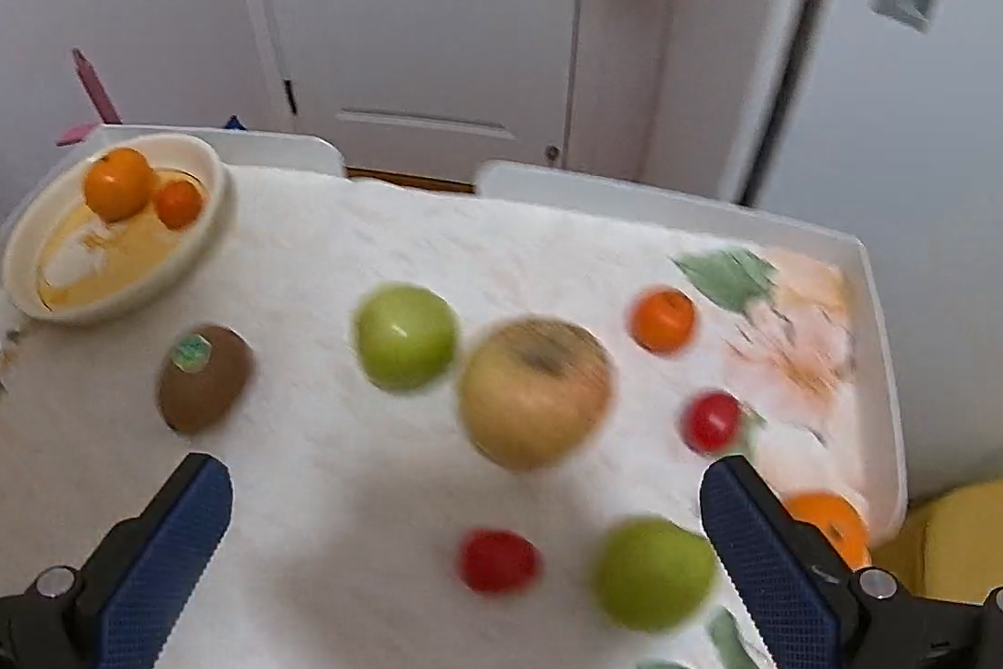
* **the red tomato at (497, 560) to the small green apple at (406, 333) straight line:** 4.5 inches.
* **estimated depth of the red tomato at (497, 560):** 8.6 inches.
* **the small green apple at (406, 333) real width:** 2.0 inches.
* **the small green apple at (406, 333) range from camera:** 10.6 inches.
